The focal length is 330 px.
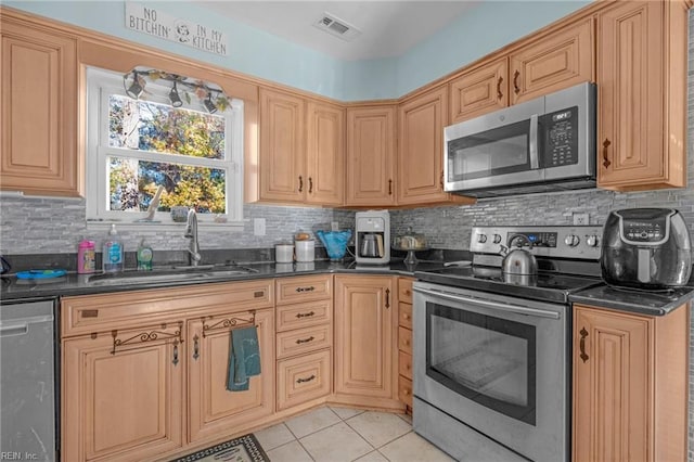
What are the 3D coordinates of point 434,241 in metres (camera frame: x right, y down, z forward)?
(0.72, 0.08, 2.73)

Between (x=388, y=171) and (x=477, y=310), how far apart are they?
1.41m

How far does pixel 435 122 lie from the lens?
94.3 inches

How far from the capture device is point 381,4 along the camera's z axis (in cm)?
223

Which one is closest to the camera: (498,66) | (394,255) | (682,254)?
(682,254)

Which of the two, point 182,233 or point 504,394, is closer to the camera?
point 504,394

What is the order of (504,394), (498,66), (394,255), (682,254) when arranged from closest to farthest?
(682,254) → (504,394) → (498,66) → (394,255)

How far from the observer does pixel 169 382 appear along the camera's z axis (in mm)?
1705

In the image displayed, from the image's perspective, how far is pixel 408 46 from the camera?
8.86 ft

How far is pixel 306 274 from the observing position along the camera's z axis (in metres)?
2.16

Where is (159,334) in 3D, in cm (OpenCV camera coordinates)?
(-95, 53, 168)

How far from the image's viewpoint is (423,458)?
69.2 inches

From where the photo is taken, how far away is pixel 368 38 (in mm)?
2600

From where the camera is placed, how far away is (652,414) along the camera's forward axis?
1.16 meters

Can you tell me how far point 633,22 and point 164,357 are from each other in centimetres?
273

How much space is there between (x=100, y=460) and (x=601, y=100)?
289cm

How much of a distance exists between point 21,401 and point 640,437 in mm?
2392

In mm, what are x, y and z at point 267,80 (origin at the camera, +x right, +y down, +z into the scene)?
(-597, -1125, 2484)

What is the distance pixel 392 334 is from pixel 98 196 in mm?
2077

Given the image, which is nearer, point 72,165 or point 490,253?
point 72,165

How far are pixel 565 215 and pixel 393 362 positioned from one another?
1389 mm

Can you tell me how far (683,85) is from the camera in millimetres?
1488

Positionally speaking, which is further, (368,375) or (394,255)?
(394,255)
